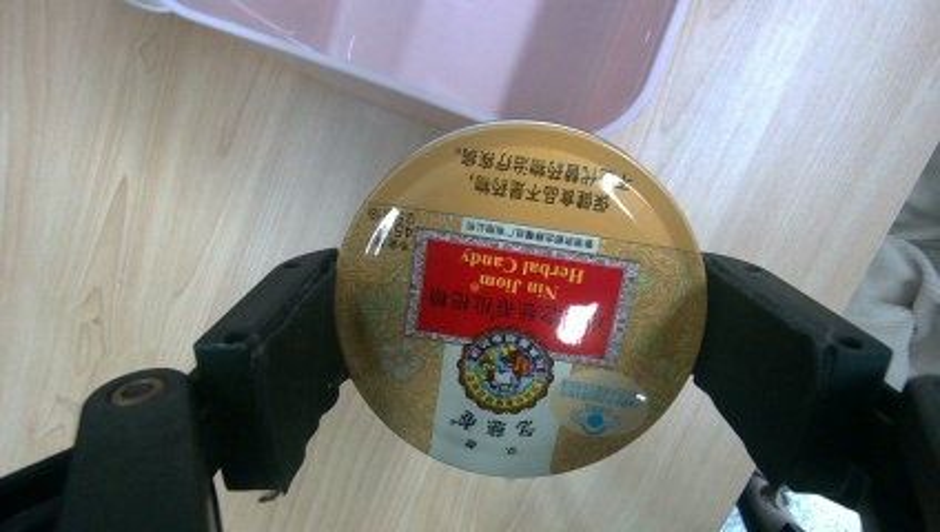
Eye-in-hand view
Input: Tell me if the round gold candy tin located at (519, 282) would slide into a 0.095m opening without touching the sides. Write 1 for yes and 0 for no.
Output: 1
